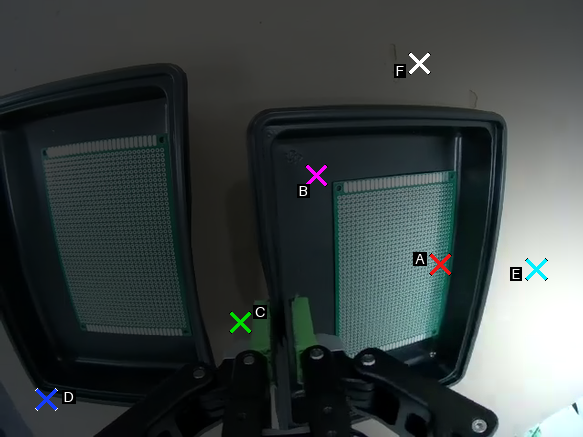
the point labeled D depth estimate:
194 mm.
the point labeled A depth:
191 mm.
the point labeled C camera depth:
192 mm.
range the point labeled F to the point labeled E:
193 mm.
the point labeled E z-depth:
218 mm.
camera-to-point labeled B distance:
160 mm.
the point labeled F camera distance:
160 mm.
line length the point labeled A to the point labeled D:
325 mm.
